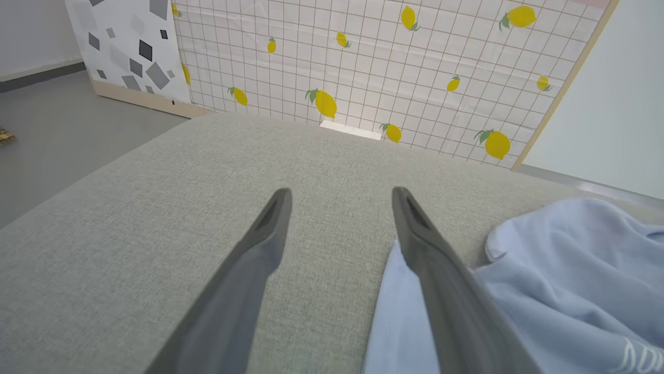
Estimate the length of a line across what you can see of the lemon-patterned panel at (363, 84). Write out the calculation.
Actual span ~ 124.7 cm
Opposite edges: (191, 84), (563, 84)
Span in the image = 563 - 191 = 372 px
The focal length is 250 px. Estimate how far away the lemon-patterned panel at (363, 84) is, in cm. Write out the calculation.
Distance from the camera = focal length * actual span / span in the image = 250 * 124.7 / 372 = 83.8 cm
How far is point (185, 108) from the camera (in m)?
1.06
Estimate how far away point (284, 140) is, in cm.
35.1
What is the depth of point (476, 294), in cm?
6.1
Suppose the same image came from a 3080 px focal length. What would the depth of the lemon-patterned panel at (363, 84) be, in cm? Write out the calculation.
Distance from the camera = focal length * actual span / span in the image = 3080 * 124.7 / 372 = 1032.5 cm
